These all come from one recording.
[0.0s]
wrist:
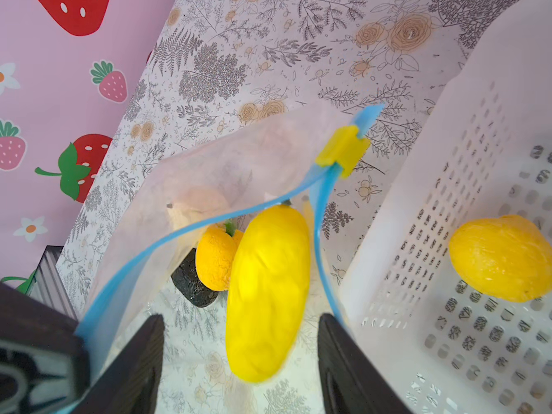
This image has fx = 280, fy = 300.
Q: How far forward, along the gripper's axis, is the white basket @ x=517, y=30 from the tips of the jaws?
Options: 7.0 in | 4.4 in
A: 4.4 in
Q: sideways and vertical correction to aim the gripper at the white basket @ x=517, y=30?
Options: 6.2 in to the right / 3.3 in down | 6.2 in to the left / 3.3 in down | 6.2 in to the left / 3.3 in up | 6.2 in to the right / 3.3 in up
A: 6.2 in to the right / 3.3 in up
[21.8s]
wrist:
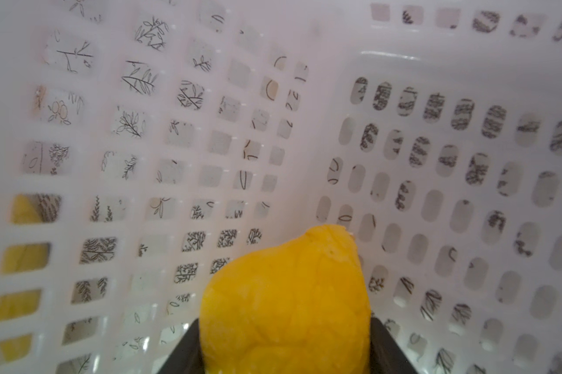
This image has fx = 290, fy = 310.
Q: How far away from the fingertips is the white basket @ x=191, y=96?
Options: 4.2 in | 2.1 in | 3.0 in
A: 3.0 in
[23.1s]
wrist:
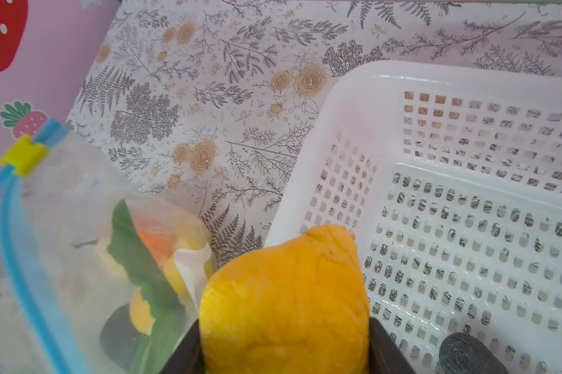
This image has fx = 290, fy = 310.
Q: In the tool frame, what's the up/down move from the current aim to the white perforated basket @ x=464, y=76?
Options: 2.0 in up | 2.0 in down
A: 2.0 in up
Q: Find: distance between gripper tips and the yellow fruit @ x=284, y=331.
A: 0.8 in.
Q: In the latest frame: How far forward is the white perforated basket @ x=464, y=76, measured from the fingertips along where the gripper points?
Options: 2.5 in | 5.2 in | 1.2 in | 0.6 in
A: 5.2 in
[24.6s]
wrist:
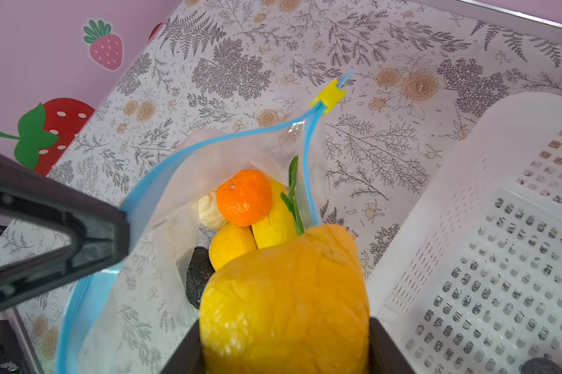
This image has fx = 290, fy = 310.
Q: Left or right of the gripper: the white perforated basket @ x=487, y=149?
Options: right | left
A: right
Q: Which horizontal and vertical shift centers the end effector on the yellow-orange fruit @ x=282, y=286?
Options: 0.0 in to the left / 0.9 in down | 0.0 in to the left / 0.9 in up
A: 0.0 in to the left / 0.9 in up
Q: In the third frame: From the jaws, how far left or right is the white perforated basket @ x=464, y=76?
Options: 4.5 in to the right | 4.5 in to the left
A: 4.5 in to the right
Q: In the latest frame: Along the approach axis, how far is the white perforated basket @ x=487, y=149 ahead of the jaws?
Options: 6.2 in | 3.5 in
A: 6.2 in
